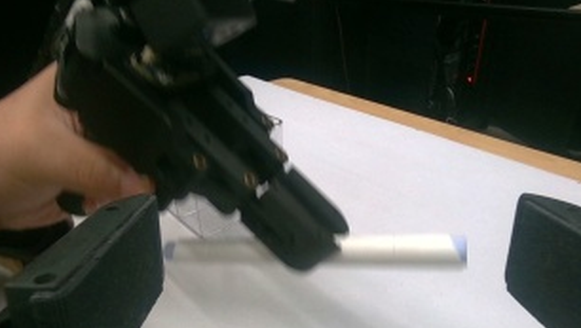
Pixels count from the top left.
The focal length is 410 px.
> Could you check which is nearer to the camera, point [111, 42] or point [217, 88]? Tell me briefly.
Point [111, 42] is closer to the camera.
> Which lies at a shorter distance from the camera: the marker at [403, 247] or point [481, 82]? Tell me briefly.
I'd say the marker at [403, 247].
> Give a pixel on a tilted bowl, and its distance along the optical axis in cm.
The camera can't see the tilted bowl from here.
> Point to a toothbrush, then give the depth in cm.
I can't answer that: there isn't a toothbrush in the photo.
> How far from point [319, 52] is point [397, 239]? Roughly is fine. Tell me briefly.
Looks like 178 centimeters.
